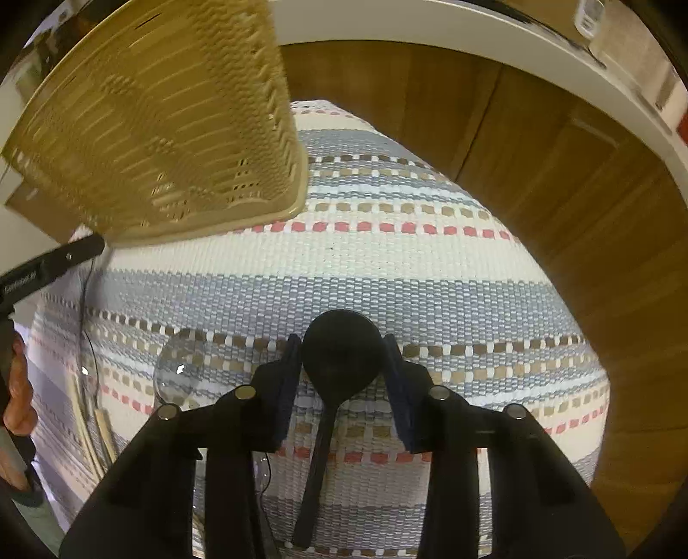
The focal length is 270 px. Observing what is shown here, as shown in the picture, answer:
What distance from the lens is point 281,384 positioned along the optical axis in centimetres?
8.3

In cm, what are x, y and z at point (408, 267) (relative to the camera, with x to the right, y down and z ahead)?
(3.6, -0.7, 14.2)

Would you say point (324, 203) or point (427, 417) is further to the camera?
point (324, 203)

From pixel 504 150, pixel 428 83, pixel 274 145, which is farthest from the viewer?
pixel 504 150

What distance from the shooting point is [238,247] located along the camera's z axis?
0.502ft

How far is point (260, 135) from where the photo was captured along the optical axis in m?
0.097

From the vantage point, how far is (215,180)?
0.382ft

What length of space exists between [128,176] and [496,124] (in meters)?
0.378

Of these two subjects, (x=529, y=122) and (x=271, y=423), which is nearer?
(x=271, y=423)

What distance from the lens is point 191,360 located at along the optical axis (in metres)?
0.131

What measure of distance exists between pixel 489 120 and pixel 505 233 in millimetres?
215

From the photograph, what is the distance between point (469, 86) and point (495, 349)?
0.273m

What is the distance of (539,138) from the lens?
0.849ft

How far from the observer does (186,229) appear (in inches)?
5.94

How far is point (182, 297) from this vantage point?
145 millimetres

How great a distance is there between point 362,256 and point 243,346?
0.082 metres

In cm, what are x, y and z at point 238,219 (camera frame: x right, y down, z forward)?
(-6.4, -3.7, 15.1)
